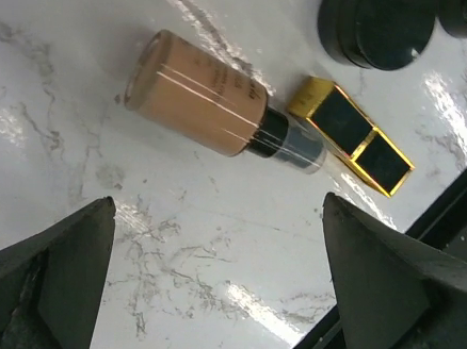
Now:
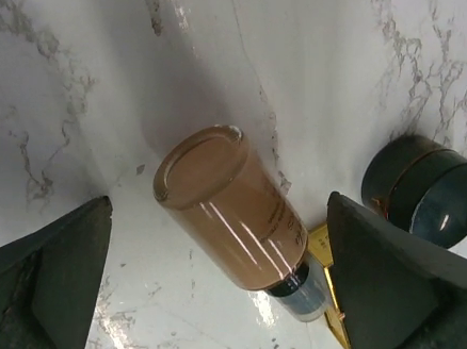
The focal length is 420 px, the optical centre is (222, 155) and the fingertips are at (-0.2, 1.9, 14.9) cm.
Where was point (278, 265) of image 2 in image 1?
[242, 121]
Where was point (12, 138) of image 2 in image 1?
[14, 110]
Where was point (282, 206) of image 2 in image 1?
[222, 72]
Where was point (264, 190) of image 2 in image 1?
[198, 65]
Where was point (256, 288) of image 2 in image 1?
[240, 151]
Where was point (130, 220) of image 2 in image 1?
[131, 142]
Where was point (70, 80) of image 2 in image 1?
[32, 51]
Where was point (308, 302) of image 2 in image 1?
[301, 154]
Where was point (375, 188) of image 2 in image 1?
[329, 36]
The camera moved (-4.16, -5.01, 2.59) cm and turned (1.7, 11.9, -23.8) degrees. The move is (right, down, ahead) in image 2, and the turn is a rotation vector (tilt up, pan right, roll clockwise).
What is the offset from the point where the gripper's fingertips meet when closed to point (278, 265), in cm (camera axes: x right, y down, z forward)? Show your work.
Match in image 1: (242, 121)
Lens distortion: small
Without the rotation = (242, 121) rotated by (-1.7, -11.9, 23.8) degrees = (166, 126)
Parallax in y = 126 - 265 = -139 px
Pixels from centre = 126 - 155 = -29 px
Depth = (focal length * move down - pixels from centre * move ahead) / parallax = (420 * (-5.01) - (-29) * 2.59) / (-139) = (-2104.2 - (-75.11)) / (-139) = -2029.09 / (-139) = 14.6 cm
Right of the camera = (x - centre x) * depth / focal length = (278 - 222) * 14.6 / 420 = 1.9 cm
Down from the camera = (y - centre y) * depth / focal length = (265 - 155) * 14.6 / 420 = 3.8 cm
From the fingertips = (right, down, depth) - fingertips = (1.9, 3.8, 14.6) - (-0.2, 1.9, 14.9) = (2.1, 1.9, -0.3) cm
If I closed now, would that point be between the fingertips? maybe
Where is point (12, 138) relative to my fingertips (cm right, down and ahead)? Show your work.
Match in image 1: (14, 110)
Lens distortion: small
Without the rotation = (14, 110) rotated by (-1.7, -11.9, 23.8) degrees = (-64, 8)
Parallax in y = 8 - 138 = -130 px
Pixels from centre = 8 - 155 = -147 px
Depth = (focal length * move down - pixels from centre * move ahead) / parallax = (420 * (-5.01) - (-147) * 2.59) / (-130) = (-2104.2 - (-380.73)) / (-130) = -1723.47 / (-130) = 13.3 cm
Right of the camera = (x - centre x) * depth / focal length = (12 - 222) * 13.3 / 420 = -6.7 cm
Down from the camera = (y - centre y) * depth / focal length = (138 - 155) * 13.3 / 420 = -0.5 cm
From the fingertips = (right, down, depth) - fingertips = (-6.7, -0.5, 13.3) - (-0.2, 1.9, 14.9) = (-6.5, -2.4, -1.6) cm
If I closed now, would that point be between the fingertips? no
